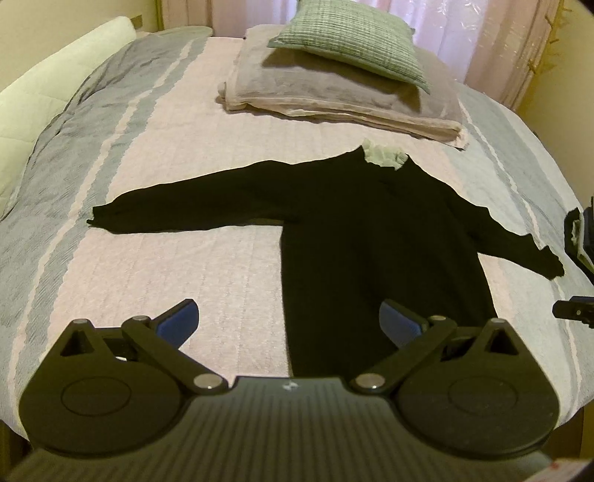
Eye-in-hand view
depth of the point at (193, 293) - 425mm.
the point at (514, 134) depth (from camera) - 933mm.
the point at (297, 60) camera range - 642mm.
nearer to lens (the point at (289, 144) / the point at (372, 312)) - The point at (372, 312).
Euclidean the point at (297, 60)–the point at (394, 134) - 349mm.
camera proximity the point at (264, 165) vs the point at (394, 134) - The point at (264, 165).
